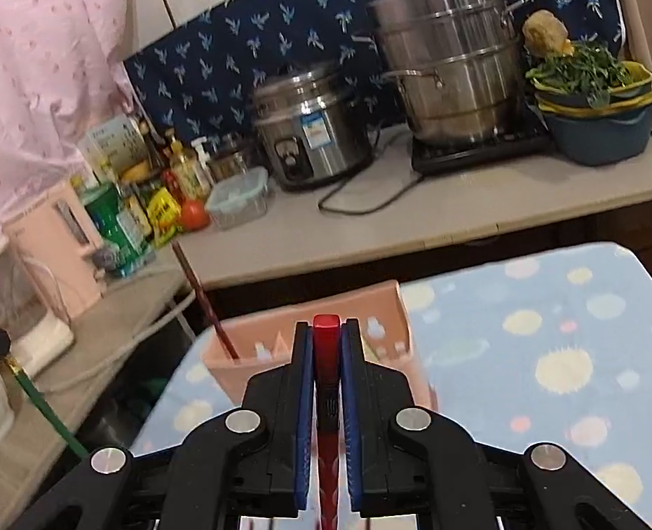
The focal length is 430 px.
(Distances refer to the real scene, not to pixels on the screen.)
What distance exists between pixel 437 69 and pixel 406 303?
0.420 metres

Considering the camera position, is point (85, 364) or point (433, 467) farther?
point (85, 364)

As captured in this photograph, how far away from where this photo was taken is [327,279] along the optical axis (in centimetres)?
77.4

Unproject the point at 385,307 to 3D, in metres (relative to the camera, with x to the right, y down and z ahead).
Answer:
(0.053, 0.039, 0.389)

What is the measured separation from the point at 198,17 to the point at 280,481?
4.262 feet

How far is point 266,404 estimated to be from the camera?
88mm

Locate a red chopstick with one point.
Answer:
(327, 467)

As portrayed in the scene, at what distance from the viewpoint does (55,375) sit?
24.08 inches

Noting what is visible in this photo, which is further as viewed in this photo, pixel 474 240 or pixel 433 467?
pixel 474 240

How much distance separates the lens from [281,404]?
0.284ft

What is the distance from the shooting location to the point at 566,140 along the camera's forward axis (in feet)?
2.132

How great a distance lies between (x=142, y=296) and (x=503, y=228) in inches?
25.00

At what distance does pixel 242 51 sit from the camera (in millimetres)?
1113

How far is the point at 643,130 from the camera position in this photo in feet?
1.881

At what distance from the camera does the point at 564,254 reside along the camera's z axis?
0.536 metres

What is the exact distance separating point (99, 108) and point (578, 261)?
129.3cm

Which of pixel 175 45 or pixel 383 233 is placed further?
pixel 175 45

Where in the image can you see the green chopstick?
(45, 411)

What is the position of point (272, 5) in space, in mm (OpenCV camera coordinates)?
(-147, -693, 1014)
